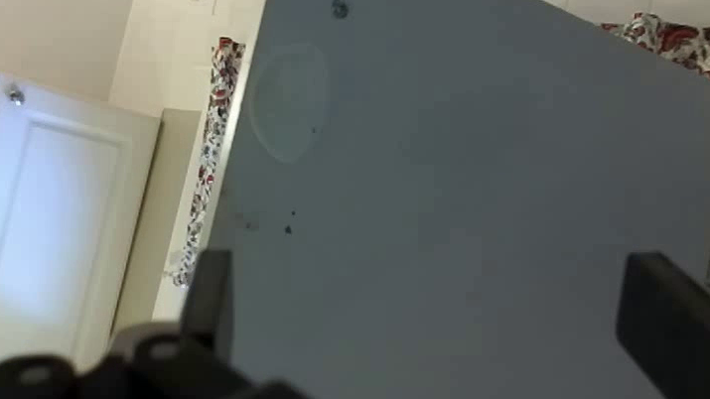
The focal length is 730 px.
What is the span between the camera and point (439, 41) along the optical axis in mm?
363

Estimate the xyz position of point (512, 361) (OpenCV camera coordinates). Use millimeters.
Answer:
(86, 89, 411)

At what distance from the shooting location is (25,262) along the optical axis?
146.0 centimetres

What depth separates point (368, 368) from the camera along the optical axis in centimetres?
36.0

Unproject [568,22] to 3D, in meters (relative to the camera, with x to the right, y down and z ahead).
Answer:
(0.115, -0.097, 0.407)

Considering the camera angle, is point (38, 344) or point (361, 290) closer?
point (361, 290)

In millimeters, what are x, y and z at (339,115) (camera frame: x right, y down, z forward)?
(-8, -39, 337)

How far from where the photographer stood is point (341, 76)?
0.336 metres

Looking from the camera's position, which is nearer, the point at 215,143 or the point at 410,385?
the point at 410,385

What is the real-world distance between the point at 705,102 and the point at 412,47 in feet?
0.737

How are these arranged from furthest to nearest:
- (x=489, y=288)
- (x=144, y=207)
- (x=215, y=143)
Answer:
1. (x=144, y=207)
2. (x=215, y=143)
3. (x=489, y=288)

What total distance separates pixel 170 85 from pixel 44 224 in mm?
440

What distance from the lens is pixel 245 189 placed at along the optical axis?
0.316 meters

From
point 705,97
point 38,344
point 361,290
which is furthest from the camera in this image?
point 38,344

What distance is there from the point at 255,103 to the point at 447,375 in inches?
7.00

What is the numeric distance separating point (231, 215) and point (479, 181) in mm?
139

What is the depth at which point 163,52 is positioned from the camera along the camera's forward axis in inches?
68.65

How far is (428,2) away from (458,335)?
6.75 inches

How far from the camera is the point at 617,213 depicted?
1.459 feet

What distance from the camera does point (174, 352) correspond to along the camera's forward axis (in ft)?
0.371

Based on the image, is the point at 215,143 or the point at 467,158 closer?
the point at 467,158

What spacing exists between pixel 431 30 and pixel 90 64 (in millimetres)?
1671

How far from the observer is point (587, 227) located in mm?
433
